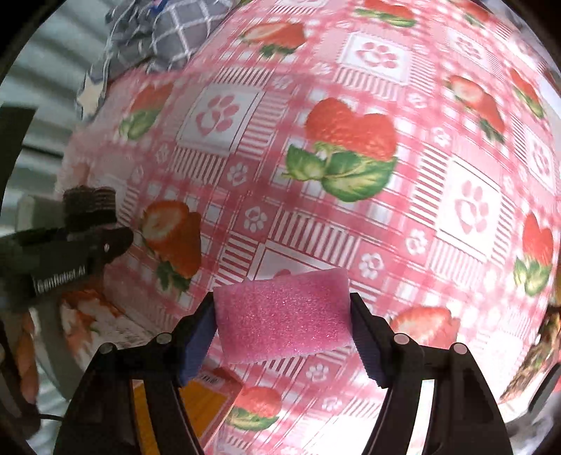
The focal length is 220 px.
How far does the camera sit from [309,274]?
107mm

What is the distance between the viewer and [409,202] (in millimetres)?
130

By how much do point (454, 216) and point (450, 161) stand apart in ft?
0.144

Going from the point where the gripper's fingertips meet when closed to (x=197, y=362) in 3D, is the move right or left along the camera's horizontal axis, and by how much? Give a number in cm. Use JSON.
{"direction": "left", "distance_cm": 3.7}

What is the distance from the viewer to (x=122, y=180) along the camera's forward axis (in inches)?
7.42

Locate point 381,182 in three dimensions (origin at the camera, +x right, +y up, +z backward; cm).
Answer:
(6.8, 3.9, -13.5)

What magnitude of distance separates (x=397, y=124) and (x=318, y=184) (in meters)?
0.082

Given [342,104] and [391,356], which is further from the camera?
[342,104]

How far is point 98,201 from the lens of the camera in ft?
0.394

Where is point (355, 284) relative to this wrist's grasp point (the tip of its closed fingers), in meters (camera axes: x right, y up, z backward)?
(0.048, 0.007, -0.008)

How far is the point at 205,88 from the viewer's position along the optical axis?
169 mm

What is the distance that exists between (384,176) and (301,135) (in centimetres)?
6.7

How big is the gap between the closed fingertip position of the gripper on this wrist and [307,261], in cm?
3.1

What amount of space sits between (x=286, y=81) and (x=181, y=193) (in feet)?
0.440

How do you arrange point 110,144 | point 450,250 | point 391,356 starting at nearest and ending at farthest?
point 391,356 < point 450,250 < point 110,144

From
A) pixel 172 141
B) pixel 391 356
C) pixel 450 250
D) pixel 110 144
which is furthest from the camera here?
pixel 110 144

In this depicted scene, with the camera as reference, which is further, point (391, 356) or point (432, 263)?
point (432, 263)

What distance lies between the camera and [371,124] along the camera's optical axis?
0.136m

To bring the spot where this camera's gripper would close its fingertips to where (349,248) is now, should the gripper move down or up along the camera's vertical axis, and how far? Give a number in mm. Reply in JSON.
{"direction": "up", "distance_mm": 31}

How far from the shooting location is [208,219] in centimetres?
16.1

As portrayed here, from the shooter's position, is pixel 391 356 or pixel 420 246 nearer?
pixel 391 356

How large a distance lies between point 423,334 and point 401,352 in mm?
90

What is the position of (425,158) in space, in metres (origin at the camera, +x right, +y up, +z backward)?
(0.106, 0.060, -0.127)

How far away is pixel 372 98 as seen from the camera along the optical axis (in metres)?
0.136

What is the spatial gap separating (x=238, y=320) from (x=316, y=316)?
0.128ft

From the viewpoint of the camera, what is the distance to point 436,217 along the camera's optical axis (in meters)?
0.125

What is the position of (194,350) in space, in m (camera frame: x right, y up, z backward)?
(-0.036, -0.045, -0.075)
